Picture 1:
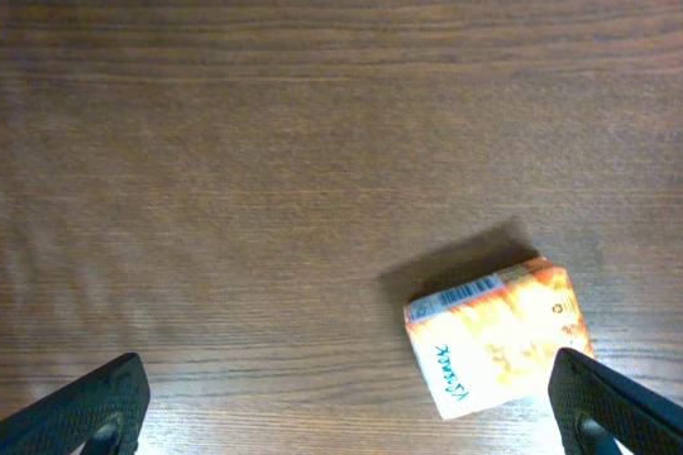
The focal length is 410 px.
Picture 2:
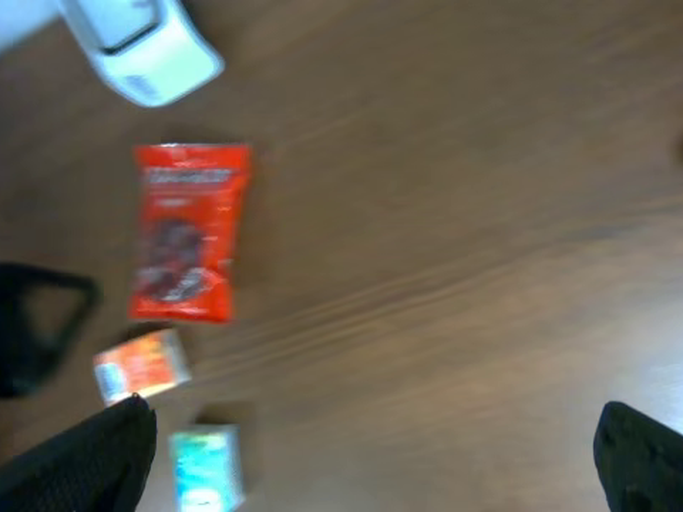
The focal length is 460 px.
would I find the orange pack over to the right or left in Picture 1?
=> right
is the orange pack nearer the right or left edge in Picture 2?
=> left
